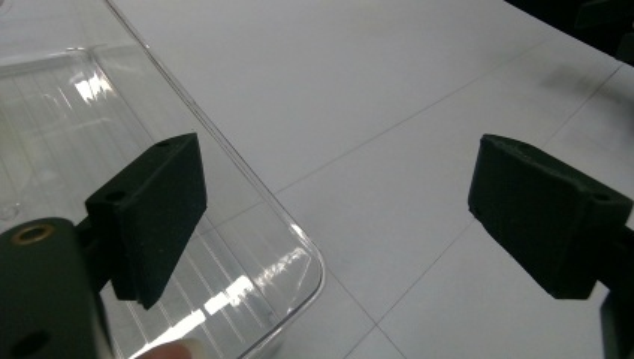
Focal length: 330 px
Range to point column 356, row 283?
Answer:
174 millimetres
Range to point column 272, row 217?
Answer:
188 millimetres
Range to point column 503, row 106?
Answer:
325 millimetres
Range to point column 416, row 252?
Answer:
195 millimetres
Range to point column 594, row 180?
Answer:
69 millimetres
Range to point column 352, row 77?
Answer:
297 millimetres
